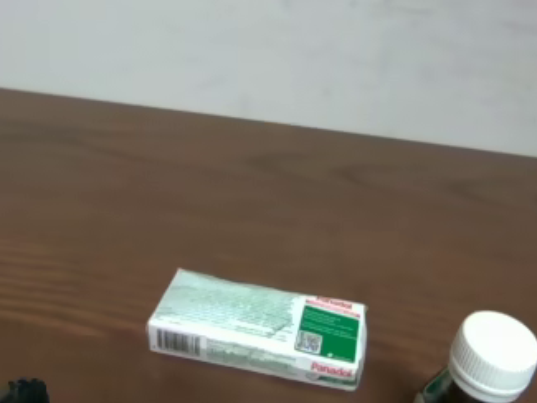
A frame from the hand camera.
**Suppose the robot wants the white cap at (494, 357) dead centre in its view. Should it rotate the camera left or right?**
right

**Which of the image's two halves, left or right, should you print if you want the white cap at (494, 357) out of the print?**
left

